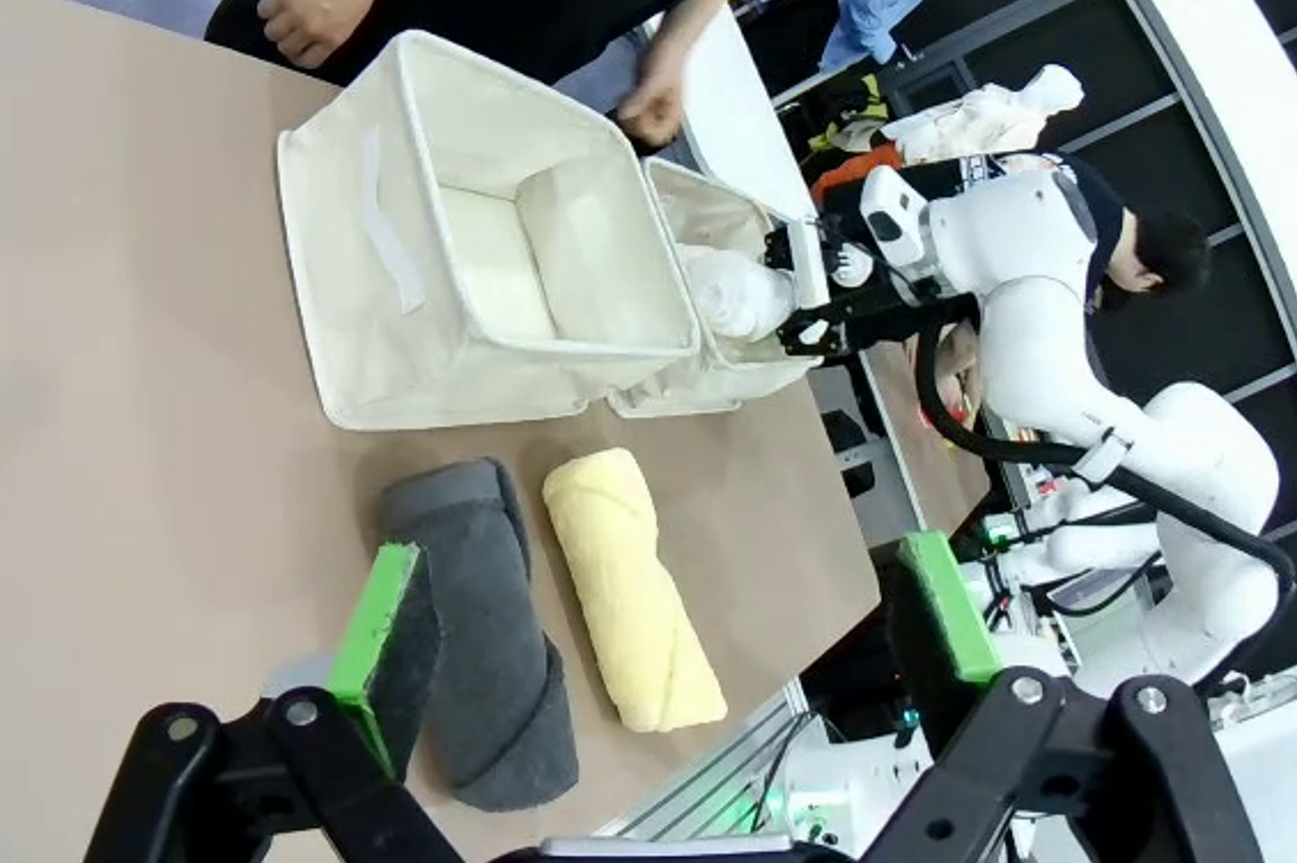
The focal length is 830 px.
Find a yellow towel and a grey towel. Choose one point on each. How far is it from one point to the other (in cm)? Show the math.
Yellow towel: at (662, 682), depth ~ 56.3 cm
Grey towel: at (499, 724), depth ~ 41.8 cm
Offset across the image ~ 9.8 cm
Depth offset = 56.3 - 41.8 = 14.5 cm
Total distance = sqrt(offset across the image**2 + depth offset**2) = sqrt(9.8**2 + 14.5**2) = 17.5 cm
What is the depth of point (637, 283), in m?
0.69
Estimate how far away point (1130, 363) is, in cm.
411.1
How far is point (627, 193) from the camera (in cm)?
70.2
